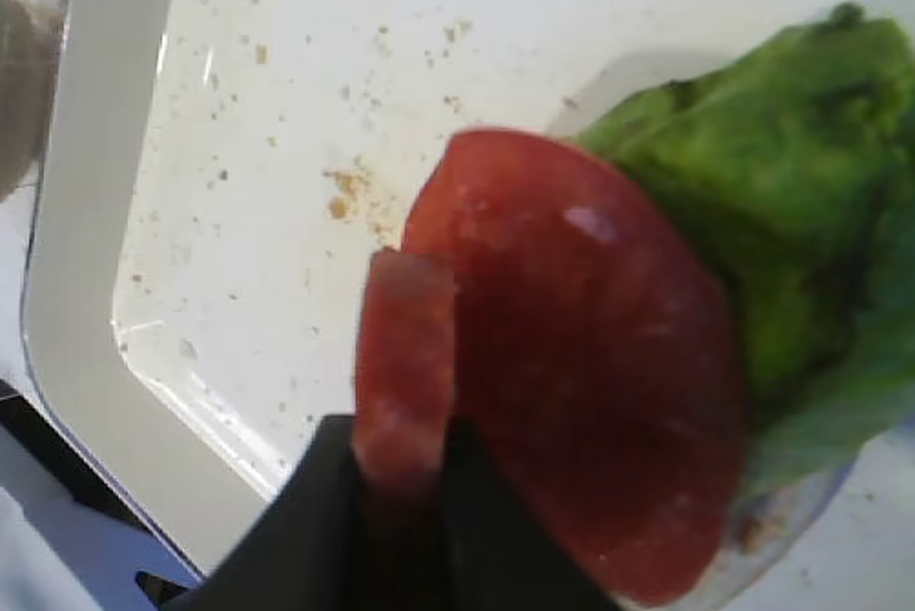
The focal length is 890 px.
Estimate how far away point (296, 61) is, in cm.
21.1
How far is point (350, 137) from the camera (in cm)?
20.4
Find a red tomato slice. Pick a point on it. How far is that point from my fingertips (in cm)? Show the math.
Where the fingertips would meet: pixel (398, 487), depth ≈ 11.9 cm
Red tomato slice: pixel (596, 380), depth ≈ 13.6 cm
Forward = object depth - fingertip depth = 13.6 - 11.9 = 1.7 cm
Right of the fingertips ≈ 3.0 cm
Down from the fingertips ≈ -1.2 cm
Total distance = √(forward² + right² + down²) = √(1.7² + 3.0² + (-1.2)²) = 3.7 cm
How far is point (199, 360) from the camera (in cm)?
25.5
